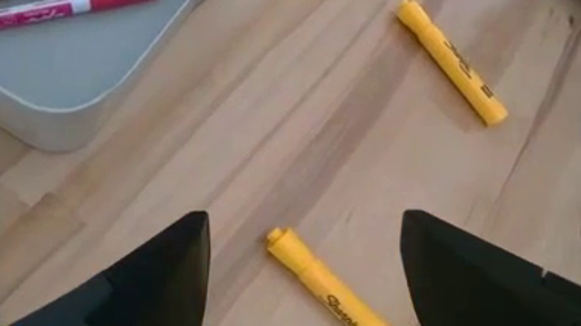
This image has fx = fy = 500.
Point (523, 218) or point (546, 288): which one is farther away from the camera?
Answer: point (523, 218)
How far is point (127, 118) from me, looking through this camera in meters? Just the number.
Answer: 0.286
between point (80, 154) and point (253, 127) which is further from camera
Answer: point (253, 127)
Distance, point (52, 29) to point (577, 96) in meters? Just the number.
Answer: 0.442
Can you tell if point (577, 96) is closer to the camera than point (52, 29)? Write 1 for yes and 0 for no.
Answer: 0
